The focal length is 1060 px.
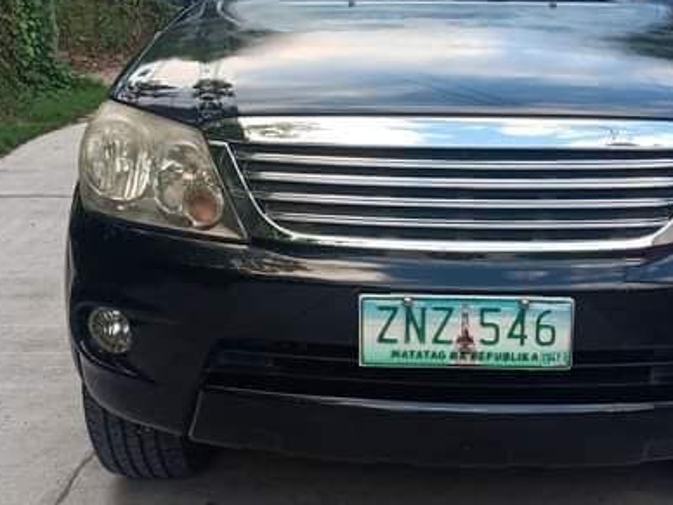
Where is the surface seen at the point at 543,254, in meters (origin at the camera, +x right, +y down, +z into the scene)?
(0.40, 0.00, 2.04)

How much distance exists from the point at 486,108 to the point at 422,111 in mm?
132

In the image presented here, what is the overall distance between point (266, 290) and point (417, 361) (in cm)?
32

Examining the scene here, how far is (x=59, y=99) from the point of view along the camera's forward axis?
9232 mm

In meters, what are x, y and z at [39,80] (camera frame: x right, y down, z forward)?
(-2.62, -1.52, 9.48)

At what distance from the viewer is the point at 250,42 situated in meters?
2.59

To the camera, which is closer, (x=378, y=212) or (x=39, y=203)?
(x=378, y=212)

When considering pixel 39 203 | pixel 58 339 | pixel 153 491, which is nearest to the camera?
pixel 153 491

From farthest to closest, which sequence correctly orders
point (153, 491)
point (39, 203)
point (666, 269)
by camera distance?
point (39, 203) → point (153, 491) → point (666, 269)

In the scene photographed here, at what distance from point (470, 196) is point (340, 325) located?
14.1 inches

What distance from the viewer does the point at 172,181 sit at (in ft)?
7.22

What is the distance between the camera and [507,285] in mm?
2014

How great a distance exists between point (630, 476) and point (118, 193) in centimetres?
153

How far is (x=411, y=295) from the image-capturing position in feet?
6.63

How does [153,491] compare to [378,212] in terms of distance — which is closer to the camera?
[378,212]

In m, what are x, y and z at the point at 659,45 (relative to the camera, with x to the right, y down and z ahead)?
(0.78, -0.50, 2.52)

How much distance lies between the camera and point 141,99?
2313mm

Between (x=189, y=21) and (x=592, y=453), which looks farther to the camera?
(x=189, y=21)

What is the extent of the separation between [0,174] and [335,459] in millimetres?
4773

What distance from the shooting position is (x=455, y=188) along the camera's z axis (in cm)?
208

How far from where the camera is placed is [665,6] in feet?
9.78

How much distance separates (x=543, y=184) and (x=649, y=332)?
0.35 m

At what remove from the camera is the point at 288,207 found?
6.98ft
